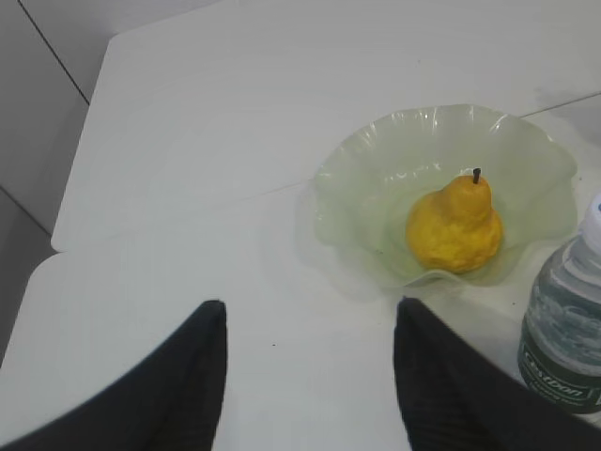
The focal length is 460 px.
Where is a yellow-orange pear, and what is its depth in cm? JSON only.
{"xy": [455, 228], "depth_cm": 35.0}
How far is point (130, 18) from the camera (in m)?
0.929
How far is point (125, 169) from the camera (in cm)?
61.6
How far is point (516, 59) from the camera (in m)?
0.579
